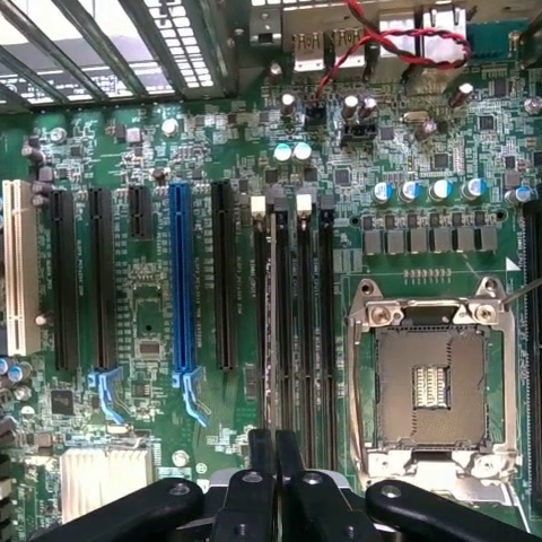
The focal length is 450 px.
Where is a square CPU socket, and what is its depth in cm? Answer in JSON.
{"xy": [430, 367], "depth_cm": 20.9}
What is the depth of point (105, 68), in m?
0.19
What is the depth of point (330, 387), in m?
0.21
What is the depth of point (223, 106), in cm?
21.9
